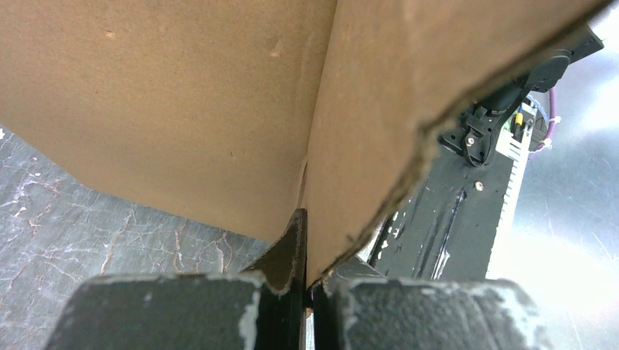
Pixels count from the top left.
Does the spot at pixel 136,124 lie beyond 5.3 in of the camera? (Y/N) Y
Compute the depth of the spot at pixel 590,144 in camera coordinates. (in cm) Looks like 42.8 cm.
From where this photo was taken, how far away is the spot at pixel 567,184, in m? Approximately 0.395 m.
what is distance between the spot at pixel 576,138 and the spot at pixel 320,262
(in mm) ~499 mm
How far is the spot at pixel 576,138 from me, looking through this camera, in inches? Roughly 16.8 in from the viewpoint.
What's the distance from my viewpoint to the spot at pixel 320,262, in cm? Roughly 8.5 cm.
